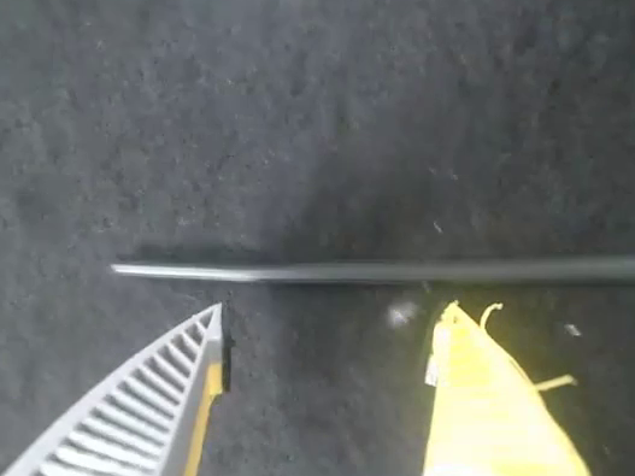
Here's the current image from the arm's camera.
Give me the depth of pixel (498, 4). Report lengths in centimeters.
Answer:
13.0
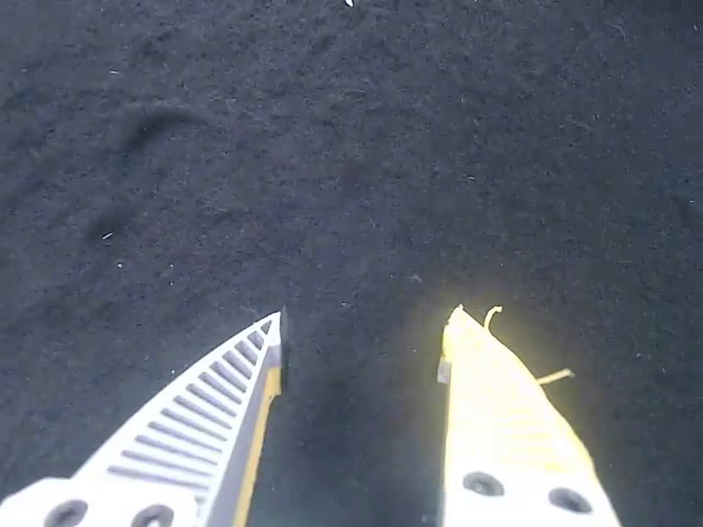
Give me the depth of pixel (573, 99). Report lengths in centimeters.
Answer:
24.0
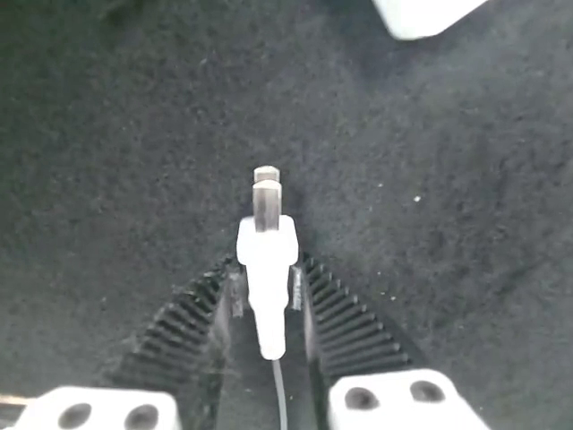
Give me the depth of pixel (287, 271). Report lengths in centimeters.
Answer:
11.5
